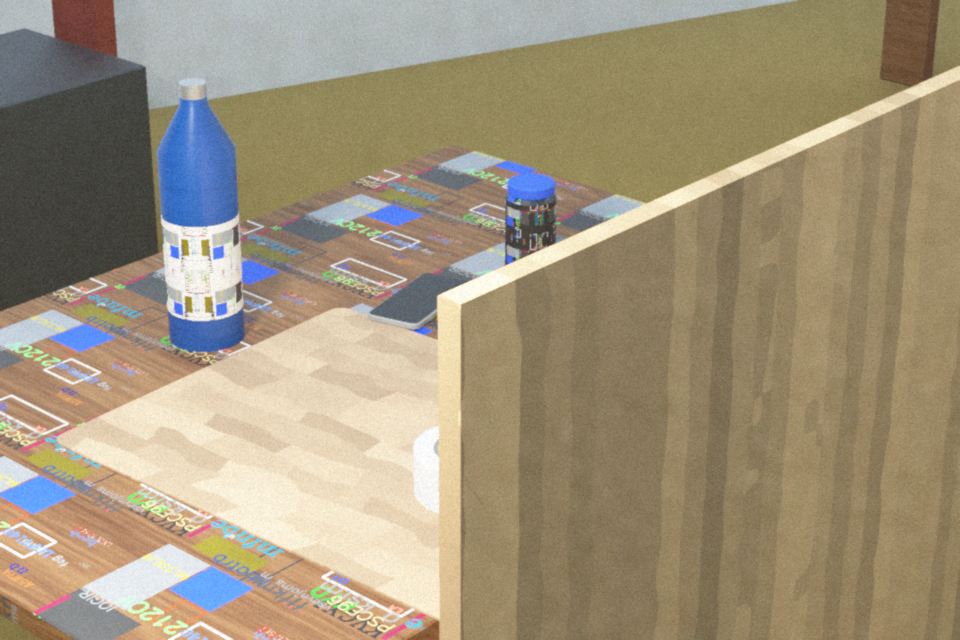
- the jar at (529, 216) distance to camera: 2.47 meters
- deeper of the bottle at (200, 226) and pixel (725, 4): pixel (725, 4)
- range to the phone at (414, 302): 2.42 meters
